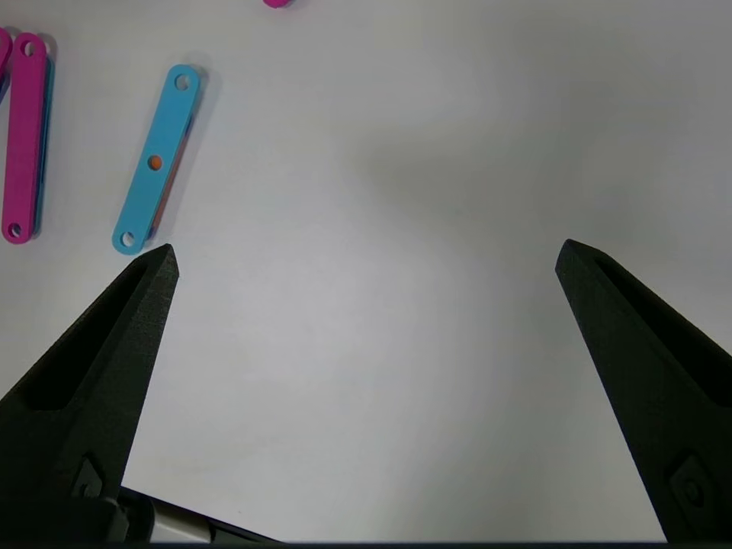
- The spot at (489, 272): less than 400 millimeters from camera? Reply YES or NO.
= YES
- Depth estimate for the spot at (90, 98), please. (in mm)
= 301
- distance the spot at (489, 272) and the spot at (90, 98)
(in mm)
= 270
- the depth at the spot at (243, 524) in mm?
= 332
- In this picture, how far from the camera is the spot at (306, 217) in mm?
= 303
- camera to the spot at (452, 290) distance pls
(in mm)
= 303
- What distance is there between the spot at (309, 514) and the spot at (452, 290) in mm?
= 177
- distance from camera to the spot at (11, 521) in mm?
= 63
